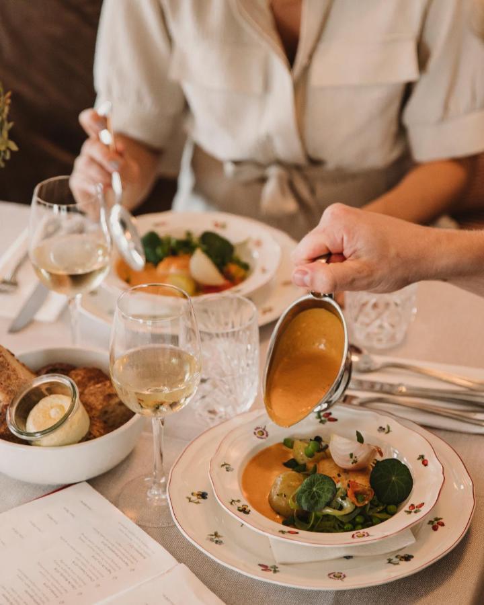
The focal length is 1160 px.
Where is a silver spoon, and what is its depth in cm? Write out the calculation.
Location: (119, 211)
Opposite edges: (101, 103), (135, 270)
Size in the image = sqrt((135 - 101)^2 + (270 - 103)^2) = 170 px
Actual size ≈ 20.8 cm
Distance from the camera = focal length * actual size / size in the image = 1160 * 20.8 / 170 = 141.9 cm
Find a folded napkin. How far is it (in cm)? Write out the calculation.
Location: (339, 552)
Opposite edges: (274, 554), (415, 540)
Size in the image = sqrt((415 - 274)^2 + (554 - 540)^2) = 142 px
Actual size ≈ 11.5 cm
Distance from the camera = focal length * actual size / size in the image = 1160 * 11.5 / 142 = 93.9 cm
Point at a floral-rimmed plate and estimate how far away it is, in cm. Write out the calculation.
Location: (323, 573)
Opposite edges: (173, 513), (463, 532)
Size in the image = sqrt((463 - 173)^2 + (532 - 513)^2) = 291 px
Actual size ≈ 24.1 cm
Distance from the camera = focal length * actual size / size in the image = 1160 * 24.1 / 291 = 96.1 cm
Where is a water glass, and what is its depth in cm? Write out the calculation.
Location: (226, 356)
Opposite edges: (224, 419), (229, 294)
Size in the image = sqrt((229 - 224)^2 + (419 - 294)^2) = 125 px
Actual size ≈ 12.1 cm
Distance from the camera = focal length * actual size / size in the image = 1160 * 12.1 / 125 = 112.3 cm
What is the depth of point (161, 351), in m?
0.980
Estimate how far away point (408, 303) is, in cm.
123.5
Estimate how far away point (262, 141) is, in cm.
171.9
